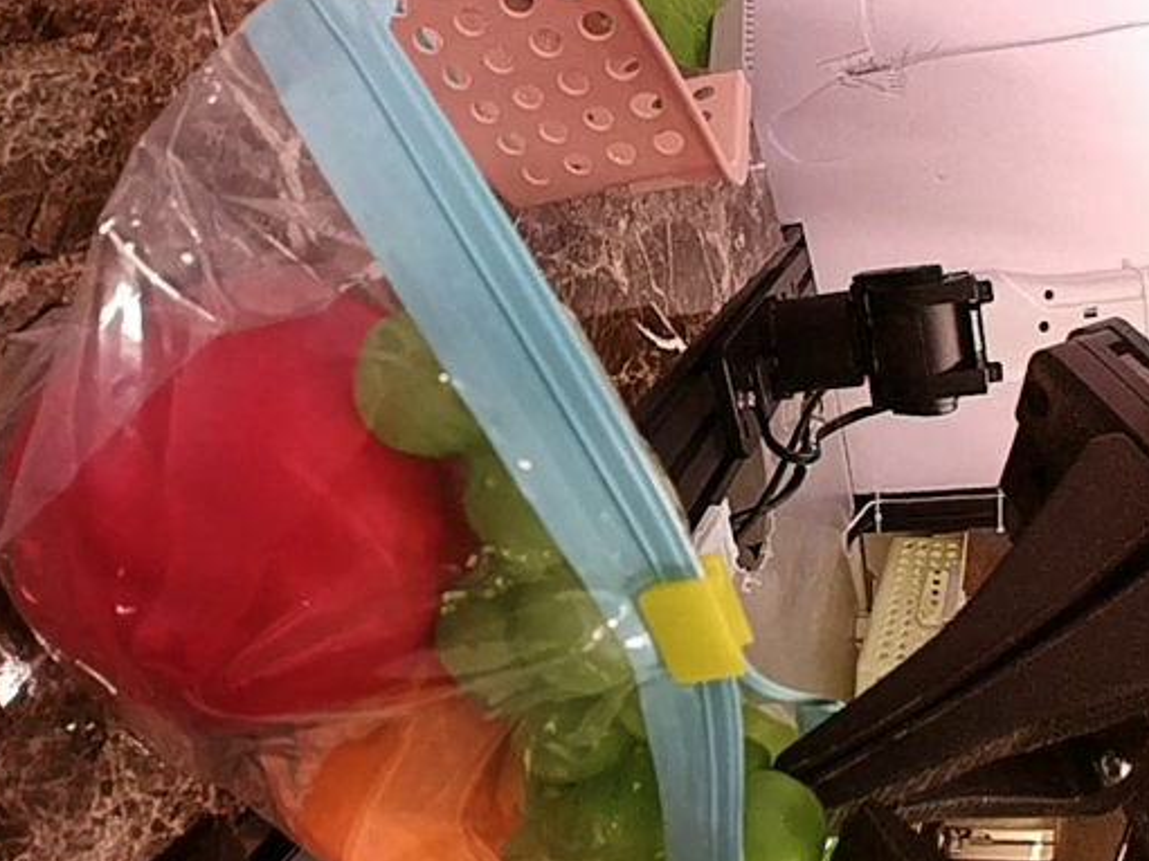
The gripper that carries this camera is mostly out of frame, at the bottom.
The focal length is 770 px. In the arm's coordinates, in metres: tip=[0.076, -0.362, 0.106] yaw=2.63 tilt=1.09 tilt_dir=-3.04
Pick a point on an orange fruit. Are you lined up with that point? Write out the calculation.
Orange fruit: at (403, 799)
Going straight down, the gripper lands at: (422, 827)
Gap right in the image ≈ -0.002 m
Gap up in the image ≈ 0.005 m
Image right, in the arm's axes = (cos(yaw), sin(yaw)) = (cos(2.63), sin(2.63)) = (-0.872, 0.490)
Image up, in the arm's axes = (-sin(yaw), cos(yaw)) = (-0.490, -0.872)
Move = gap right · image right + gap up · image up = -0.002 · (-0.872, 0.490) + 0.005 · (-0.490, -0.872) = (-0.001, -0.005) m
New position = tip + move = (0.076, -0.362) + (-0.001, -0.005) = (0.075, -0.367) m
Length of the move = √((-0.001)² + (-0.005)²) = 0.005 m
Lined up (within 0.02 m)? 0.005 < 0.02, so yes
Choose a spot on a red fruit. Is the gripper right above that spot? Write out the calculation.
Red fruit: at (210, 515)
Going straight down, the gripper lands at: (422, 827)
Gap right in the image ≈ -0.030 m
Gap up in the image ≈ 0.046 m
Image right, in the arm's axes = (cos(yaw), sin(yaw)) = (cos(2.63), sin(2.63)) = (-0.872, 0.490)
Image up, in the arm's axes = (-sin(yaw), cos(yaw)) = (-0.490, -0.872)
Move = gap right · image right + gap up · image up = -0.030 · (-0.872, 0.490) + 0.046 · (-0.490, -0.872) = (0.004, -0.055) m
New position = tip + move = (0.076, -0.362) + (0.004, -0.055) = (0.080, -0.417) m
Length of the move = √(0.004² + (-0.055)²) = 0.055 m
Lined up (within 0.02 m)? 0.055 ≥ 0.02, so no
